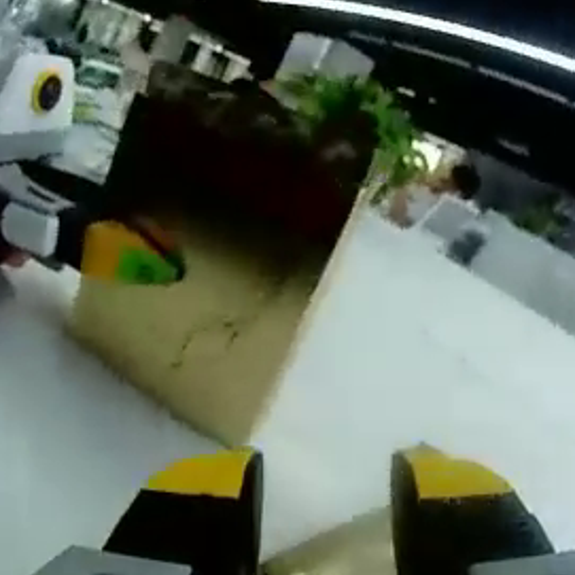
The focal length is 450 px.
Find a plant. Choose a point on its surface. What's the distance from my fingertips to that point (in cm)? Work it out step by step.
Where the fingertips would meet: at (358, 433), depth ≈ 12.8 cm
Plant: at (334, 107), depth ≈ 90.6 cm
Forward = object depth − fingertip depth = 90.6 − 12.8 = 77.8 cm
Right of the fingertips ≈ 1.6 cm
Down from the fingertips ≈ -35.2 cm
Total distance = √(forward² + right² + down²) = √(77.8² + 1.6² + (-35.2)²) = 85.4 cm
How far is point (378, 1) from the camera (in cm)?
448.1
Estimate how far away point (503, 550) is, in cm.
6.6
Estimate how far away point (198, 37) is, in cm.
543.8
